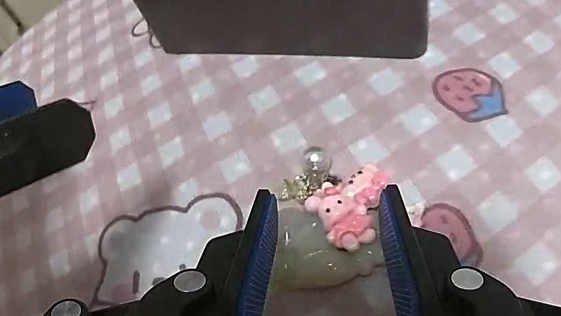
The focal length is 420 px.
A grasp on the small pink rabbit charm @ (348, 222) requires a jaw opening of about 0.014 metres.
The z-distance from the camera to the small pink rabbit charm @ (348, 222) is 0.129 metres.
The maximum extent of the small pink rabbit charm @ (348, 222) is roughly 0.023 metres.
